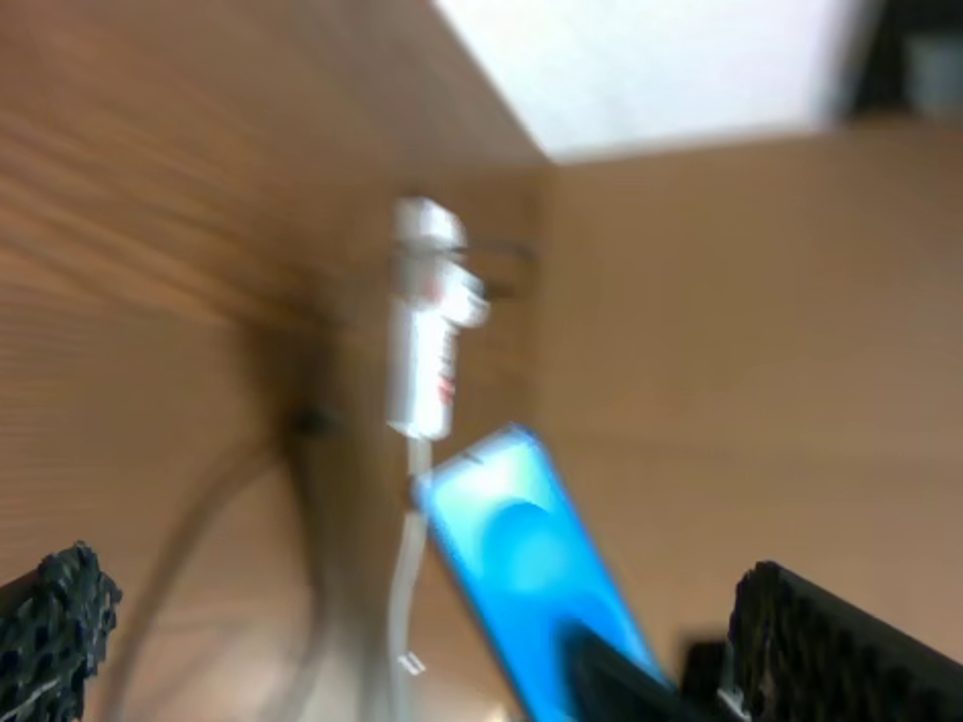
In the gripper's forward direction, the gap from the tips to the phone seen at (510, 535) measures 6.6 in.
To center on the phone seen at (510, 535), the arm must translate right.
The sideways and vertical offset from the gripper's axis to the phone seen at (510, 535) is 1.6 in to the right and 5.2 in down.
